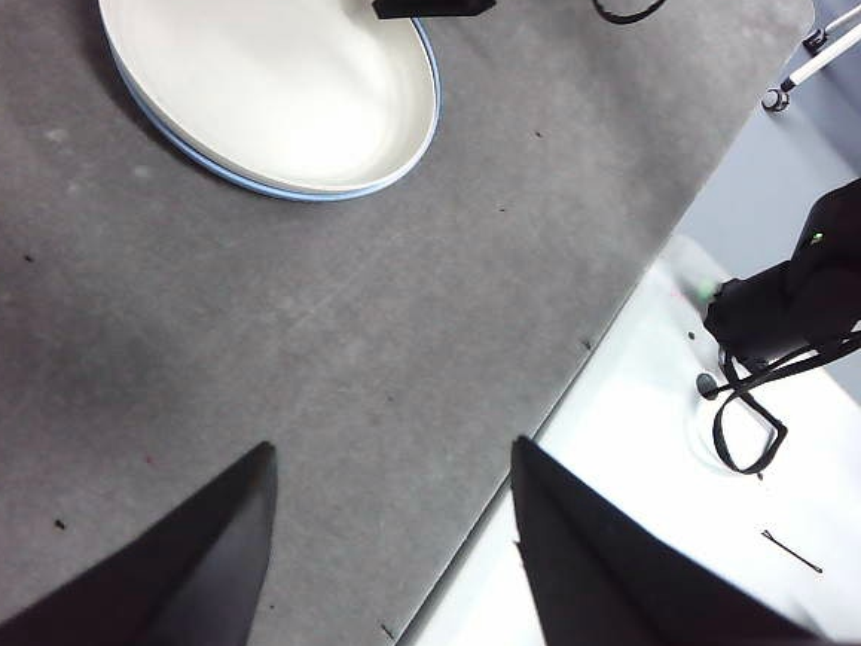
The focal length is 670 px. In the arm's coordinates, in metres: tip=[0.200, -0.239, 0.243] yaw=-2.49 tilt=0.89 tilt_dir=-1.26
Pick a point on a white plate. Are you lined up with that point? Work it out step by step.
White plate: at (252, 43)
Where the gripper would land if lowered straight down: (215, 568)
Offset right in the image ≈ -0.016 m (measured in the arm's xy plane; from this camera angle, the point appears right of the landing spot)
Offset up in the image ≈ 0.294 m
Image right, in the arm's axes = (cos(yaw), sin(yaw)) = (cos(-2.49), sin(-2.49)) = (-0.795, -0.606)
Image up, in the arm's axes = (-sin(yaw), cos(yaw)) = (0.606, -0.795)
Move = offset right × image right + offset up × image up = -0.016 × (-0.795, -0.606) + 0.294 × (0.606, -0.795) = (0.191, -0.224) m
New position = tip + move = (0.200, -0.239) + (0.191, -0.224) = (0.391, -0.463) m
Length of the move = √(0.191² + (-0.224)²) = 0.294 m
Lined up (within 0.02 m)? 0.294 ≥ 0.02, so no
